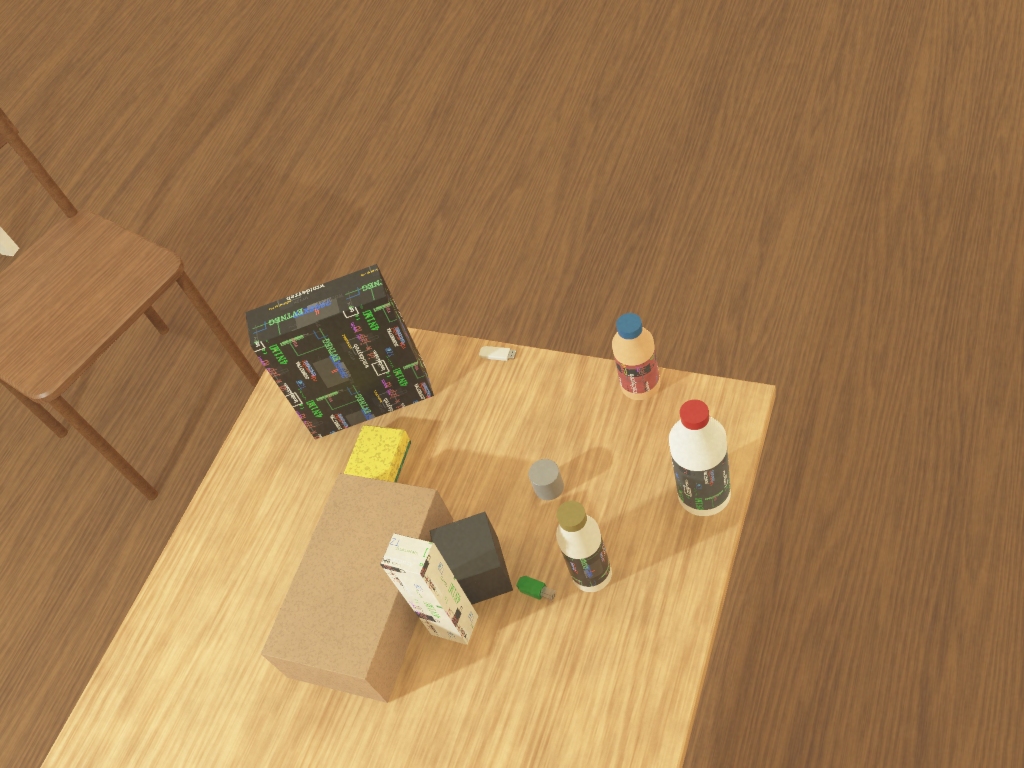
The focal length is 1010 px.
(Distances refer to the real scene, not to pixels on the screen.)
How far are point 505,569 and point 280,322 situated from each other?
39.4 centimetres

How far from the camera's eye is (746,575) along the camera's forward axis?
203.9cm

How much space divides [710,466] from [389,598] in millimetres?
379

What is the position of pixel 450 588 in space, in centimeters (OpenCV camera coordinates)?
(-6.5, 21.7, 107.3)

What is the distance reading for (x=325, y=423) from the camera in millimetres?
1341

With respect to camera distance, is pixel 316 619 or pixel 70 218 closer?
pixel 316 619

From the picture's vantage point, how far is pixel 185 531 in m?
1.320

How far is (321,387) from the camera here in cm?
128.5

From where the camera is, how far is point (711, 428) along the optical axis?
1069 mm

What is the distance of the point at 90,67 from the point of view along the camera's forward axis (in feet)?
12.051

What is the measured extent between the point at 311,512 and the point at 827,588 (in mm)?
1142

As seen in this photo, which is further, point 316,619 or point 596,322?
point 596,322

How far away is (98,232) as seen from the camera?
2.375 metres

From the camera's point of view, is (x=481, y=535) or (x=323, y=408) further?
(x=323, y=408)

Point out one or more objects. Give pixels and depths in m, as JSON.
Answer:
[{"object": "bottle", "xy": [635, 358], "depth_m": 1.217}, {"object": "plug", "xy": [535, 588], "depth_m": 1.153}]

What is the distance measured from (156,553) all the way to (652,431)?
1.545 meters

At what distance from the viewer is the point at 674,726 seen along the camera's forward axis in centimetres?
104.6

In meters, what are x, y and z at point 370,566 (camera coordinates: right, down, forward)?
(-0.159, 0.206, 1.142)
